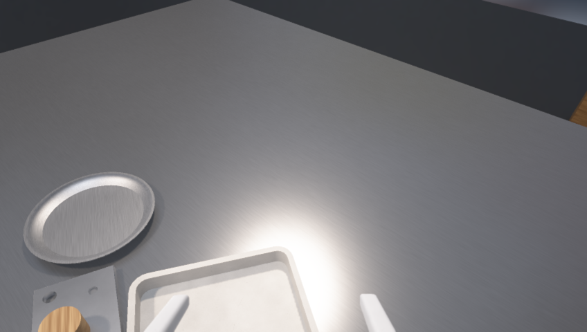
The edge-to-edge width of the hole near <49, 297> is 0.6in.
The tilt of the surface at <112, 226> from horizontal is 0°.
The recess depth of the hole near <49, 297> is 0.3in.
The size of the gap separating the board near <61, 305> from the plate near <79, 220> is 0.6in.
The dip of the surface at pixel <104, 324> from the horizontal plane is 0°.
